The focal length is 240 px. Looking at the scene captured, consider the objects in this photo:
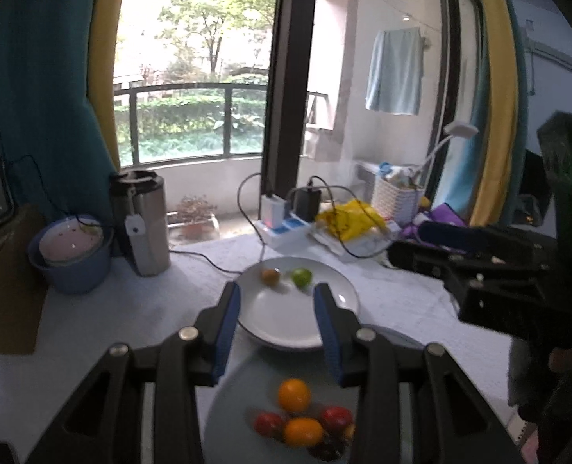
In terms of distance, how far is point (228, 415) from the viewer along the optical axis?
18.7 centimetres

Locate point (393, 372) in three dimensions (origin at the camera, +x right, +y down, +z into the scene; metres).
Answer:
(0.033, 0.043, 0.059)

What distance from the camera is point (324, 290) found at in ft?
0.367

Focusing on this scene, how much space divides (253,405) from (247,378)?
35 mm

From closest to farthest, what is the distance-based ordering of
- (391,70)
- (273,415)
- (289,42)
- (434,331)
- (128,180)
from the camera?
1. (273,415)
2. (128,180)
3. (434,331)
4. (289,42)
5. (391,70)

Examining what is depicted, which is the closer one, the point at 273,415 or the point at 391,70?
the point at 273,415

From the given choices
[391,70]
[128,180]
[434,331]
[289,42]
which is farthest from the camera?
[391,70]

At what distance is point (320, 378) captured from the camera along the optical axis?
0.782ft

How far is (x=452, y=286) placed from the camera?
0.325ft

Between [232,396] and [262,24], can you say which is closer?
[232,396]

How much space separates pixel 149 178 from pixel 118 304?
0.193 metres

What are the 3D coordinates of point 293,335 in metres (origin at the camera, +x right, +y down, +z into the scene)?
(0.011, 0.132, 0.286)

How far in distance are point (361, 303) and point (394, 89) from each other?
160.5 cm

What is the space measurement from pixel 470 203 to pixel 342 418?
1.087m

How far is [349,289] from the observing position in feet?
1.113

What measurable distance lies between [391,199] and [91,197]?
601mm

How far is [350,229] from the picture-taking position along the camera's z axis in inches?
17.87

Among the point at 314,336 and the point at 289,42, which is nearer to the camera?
the point at 314,336

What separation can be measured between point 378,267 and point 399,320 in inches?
5.17

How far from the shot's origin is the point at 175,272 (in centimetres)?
36.8

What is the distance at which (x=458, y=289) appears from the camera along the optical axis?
9.1 cm

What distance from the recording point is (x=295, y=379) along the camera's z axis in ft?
0.703

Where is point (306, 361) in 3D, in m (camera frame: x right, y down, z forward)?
(0.026, 0.157, 0.258)
